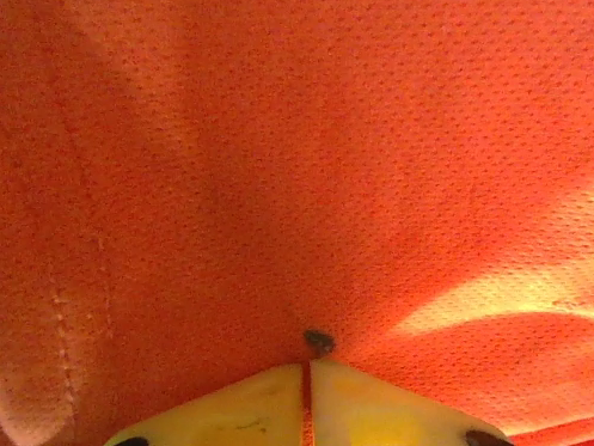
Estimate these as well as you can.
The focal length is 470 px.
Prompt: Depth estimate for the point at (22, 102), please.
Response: Approx. 0.066 metres

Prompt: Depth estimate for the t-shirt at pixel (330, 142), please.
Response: Approx. 0.074 metres

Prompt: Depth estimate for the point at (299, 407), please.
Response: Approx. 0.073 metres

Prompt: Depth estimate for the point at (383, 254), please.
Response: Approx. 0.082 metres

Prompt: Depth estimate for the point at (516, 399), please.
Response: Approx. 0.098 metres

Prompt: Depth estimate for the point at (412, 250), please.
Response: Approx. 0.082 metres

